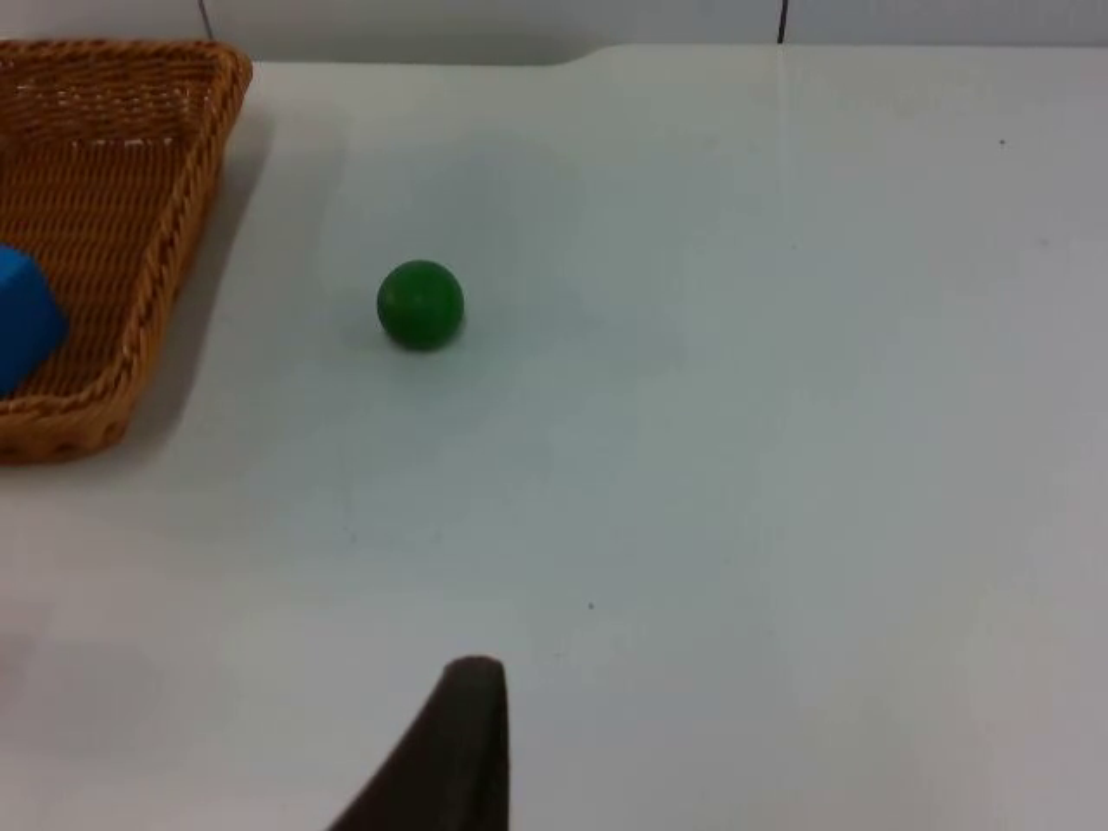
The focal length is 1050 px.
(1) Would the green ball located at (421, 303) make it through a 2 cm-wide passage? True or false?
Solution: False.
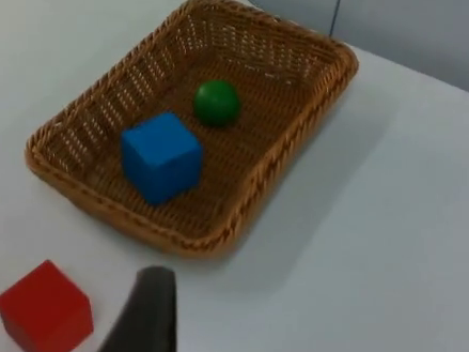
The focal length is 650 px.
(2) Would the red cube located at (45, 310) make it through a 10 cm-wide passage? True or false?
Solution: True.
